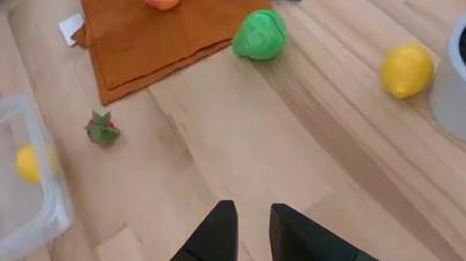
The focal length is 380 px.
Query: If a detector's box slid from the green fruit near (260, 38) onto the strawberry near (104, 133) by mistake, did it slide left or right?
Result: left
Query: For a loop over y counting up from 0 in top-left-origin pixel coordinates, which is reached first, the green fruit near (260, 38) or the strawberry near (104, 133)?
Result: the green fruit
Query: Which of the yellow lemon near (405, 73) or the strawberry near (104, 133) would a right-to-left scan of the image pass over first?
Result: the yellow lemon
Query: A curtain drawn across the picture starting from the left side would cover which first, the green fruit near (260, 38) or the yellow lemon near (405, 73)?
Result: the green fruit
